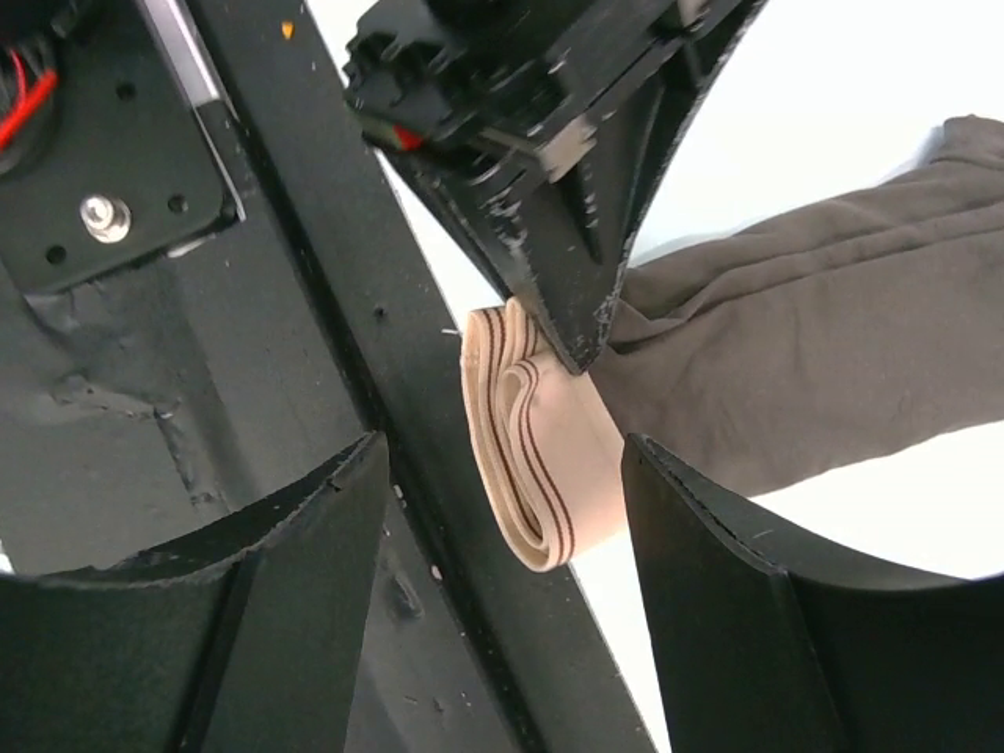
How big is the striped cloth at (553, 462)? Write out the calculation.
Real size: about 7.9 cm
Edge pixels: (503, 306), (582, 552)
Apparent size = sqrt((582 - 503)^2 + (552 - 306)^2) = 258 px
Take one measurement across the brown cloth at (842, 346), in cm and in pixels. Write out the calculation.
Real size: about 10.6 cm
Edge pixels: (781, 215), (892, 452)
Apparent size = sqrt((892 - 781)^2 + (452 - 215)^2) = 262 px
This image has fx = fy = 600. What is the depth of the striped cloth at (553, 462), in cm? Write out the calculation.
Depth = focal length * real size / apparent size = 600 * 7.9 / 258 = 18.4 cm
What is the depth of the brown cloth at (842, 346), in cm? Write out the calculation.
Depth = focal length * real size / apparent size = 600 * 10.6 / 262 = 24.3 cm
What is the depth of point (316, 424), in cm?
21.1
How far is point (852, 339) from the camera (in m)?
0.237
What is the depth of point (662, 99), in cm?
16.0
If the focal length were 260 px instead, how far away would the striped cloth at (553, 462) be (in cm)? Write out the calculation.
Depth = focal length * real size / apparent size = 260 * 7.9 / 258 = 8.0 cm
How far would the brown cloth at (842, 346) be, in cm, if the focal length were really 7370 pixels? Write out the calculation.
Depth = focal length * real size / apparent size = 7370 * 10.6 / 262 = 298.2 cm
